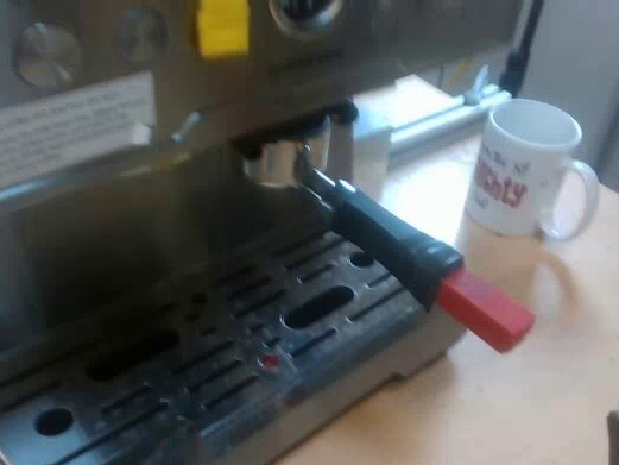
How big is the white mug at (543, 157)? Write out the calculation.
True size ≈ 11.6 cm
Endpoints: (524, 233), (556, 108)
Size in the image = √((556 - 524)² + (233 - 108)²) = 129 px
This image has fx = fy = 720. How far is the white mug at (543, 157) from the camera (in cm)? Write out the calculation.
Distance from the camera = focal length × true size / size in the image = 720 × 11.6 / 129 = 64.7 cm
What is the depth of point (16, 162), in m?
0.220
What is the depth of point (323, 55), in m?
0.301
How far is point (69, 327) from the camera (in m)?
0.418
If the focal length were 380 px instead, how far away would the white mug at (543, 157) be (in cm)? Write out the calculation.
Distance from the camera = focal length × true size / size in the image = 380 × 11.6 / 129 = 34.2 cm
